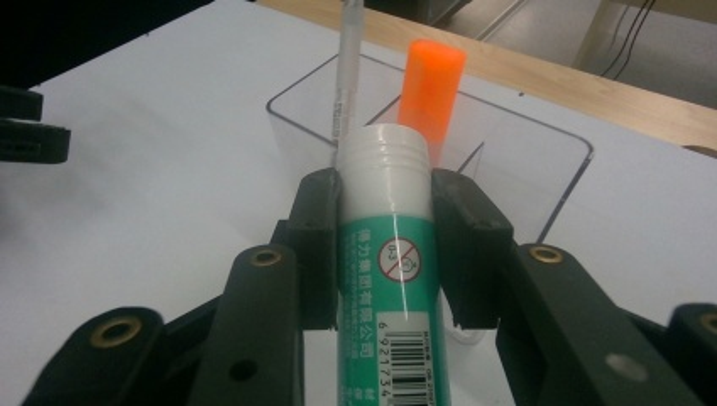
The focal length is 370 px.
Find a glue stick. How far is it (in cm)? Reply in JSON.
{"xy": [391, 357], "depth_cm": 7.8}
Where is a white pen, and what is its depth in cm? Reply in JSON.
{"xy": [347, 83], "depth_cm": 18.8}
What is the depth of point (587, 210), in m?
0.248
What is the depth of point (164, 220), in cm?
25.4
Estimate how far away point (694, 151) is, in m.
0.304
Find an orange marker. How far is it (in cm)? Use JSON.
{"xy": [437, 61], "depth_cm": 15.0}
